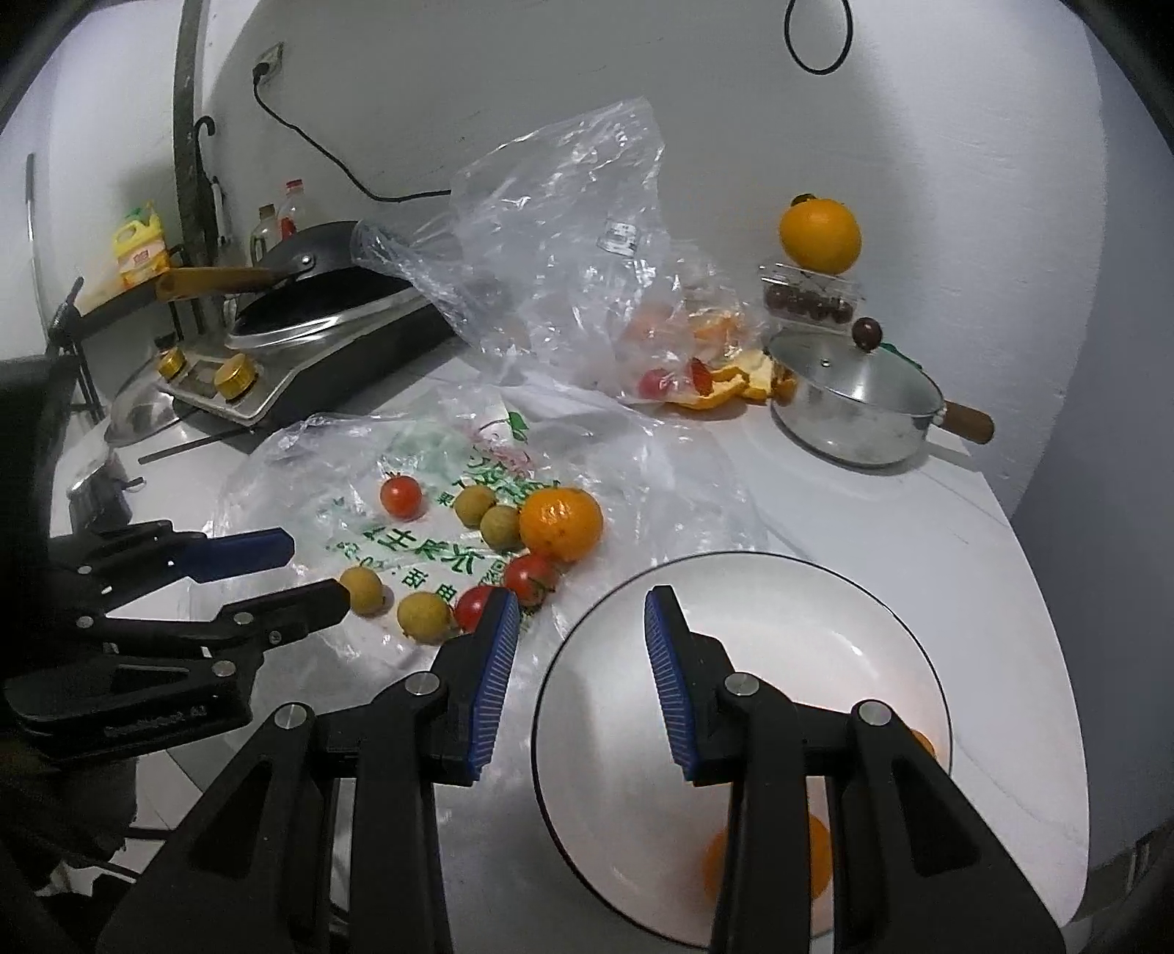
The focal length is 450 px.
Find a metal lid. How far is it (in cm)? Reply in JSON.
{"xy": [878, 379], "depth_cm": 34.0}
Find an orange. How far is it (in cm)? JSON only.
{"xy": [560, 521], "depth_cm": 22.7}
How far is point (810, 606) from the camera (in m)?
0.19
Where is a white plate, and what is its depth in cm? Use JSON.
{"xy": [633, 829], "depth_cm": 12.8}
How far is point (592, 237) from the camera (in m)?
0.34
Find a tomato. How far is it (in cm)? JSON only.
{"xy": [532, 574], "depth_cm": 21.6}
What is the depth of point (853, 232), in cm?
36.8
